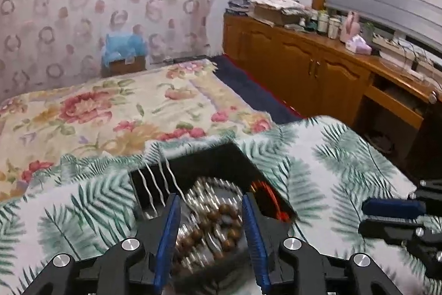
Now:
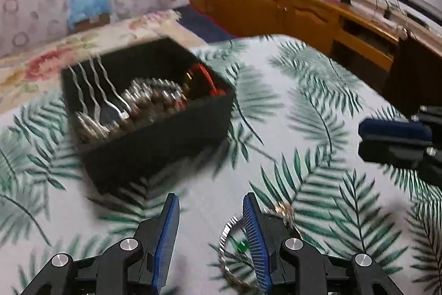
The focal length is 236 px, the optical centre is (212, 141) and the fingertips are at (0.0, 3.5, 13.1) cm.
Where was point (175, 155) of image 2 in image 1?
[240, 262]
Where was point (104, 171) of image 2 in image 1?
[186, 281]
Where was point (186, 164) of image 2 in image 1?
[249, 269]
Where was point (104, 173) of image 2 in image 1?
[185, 282]
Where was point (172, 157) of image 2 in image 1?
[238, 264]
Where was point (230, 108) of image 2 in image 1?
[291, 228]
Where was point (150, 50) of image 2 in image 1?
[214, 156]
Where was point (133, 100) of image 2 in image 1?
[201, 209]
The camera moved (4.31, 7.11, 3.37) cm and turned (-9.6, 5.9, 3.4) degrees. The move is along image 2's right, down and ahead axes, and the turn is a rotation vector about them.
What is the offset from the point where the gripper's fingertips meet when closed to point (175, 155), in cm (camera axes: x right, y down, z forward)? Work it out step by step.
Same point in image 1: (240, 262)
Lens distortion: too large to triangulate
Depth by eye ≈ 19.2 cm
Right of the camera = (x - centre x) × depth / focal length = (175 - 212) × 19.2 / 236 = -3.0 cm
Down from the camera = (y - centre y) × depth / focal length = (155 - 141) × 19.2 / 236 = 1.1 cm
From the fingertips = (right, down, depth) - fingertips = (-3.0, 1.1, 19.2) - (0.0, 3.5, 13.1) = (-3.0, -2.4, 6.1) cm
Is that point where the fingertips would close? no
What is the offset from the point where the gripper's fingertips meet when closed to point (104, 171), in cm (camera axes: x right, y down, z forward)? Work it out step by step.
Same point in image 1: (186, 281)
Lens distortion: too large to triangulate
Depth by eye ≈ 15.3 cm
Right of the camera ≈ -7.6 cm
Down from the camera ≈ 2.1 cm
From the fingertips = (right, down, depth) - fingertips = (-7.6, 2.1, 15.3) - (0.0, 3.5, 13.1) = (-7.6, -1.4, 2.2) cm
Is that point where the fingertips would close? no
